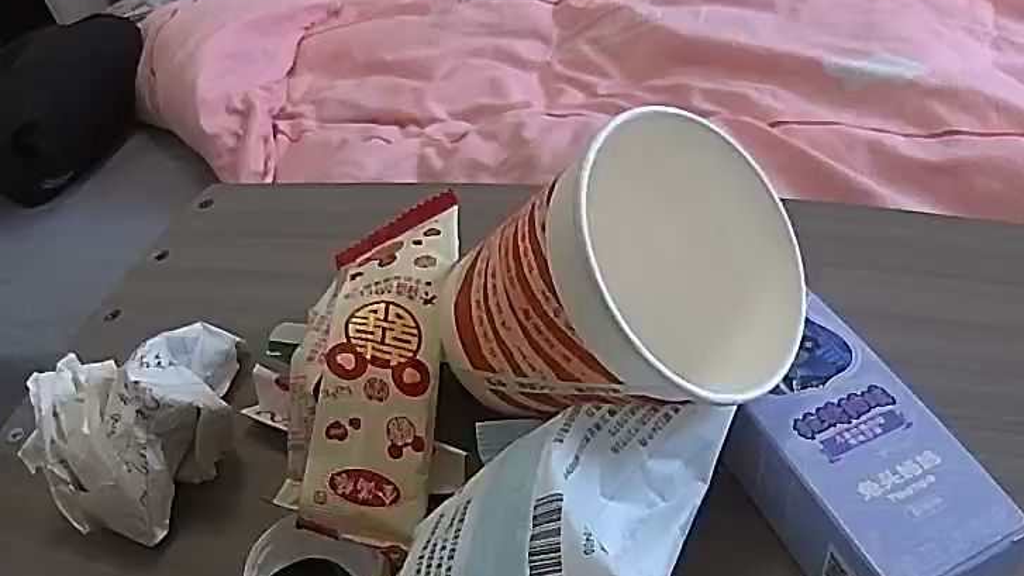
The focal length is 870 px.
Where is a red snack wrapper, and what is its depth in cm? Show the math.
Pixel: (376, 376)
Endpoints: (292, 362), (441, 382)
Apparent size = √((441 - 292)² + (382 - 362)²) = 150 px
Real size ≈ 4.1 cm
Depth = focal length · real size / apparent size = 870 · 4.1 / 150 = 23.8 cm
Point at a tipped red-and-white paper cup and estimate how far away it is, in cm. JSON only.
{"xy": [644, 285], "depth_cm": 20.7}
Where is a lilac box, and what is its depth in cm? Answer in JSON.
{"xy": [883, 503], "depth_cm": 18.9}
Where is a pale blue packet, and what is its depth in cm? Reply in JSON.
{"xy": [545, 559], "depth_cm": 16.2}
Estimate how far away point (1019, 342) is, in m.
0.263
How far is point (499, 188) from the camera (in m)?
0.369
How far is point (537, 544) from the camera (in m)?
0.164
